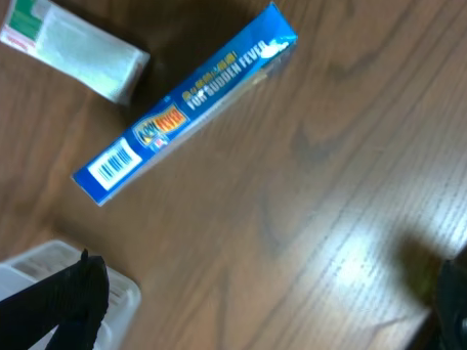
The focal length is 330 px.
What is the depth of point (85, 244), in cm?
33.8
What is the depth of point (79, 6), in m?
0.300
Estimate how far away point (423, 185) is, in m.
0.296
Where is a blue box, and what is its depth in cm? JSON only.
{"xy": [240, 64], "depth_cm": 19.4}
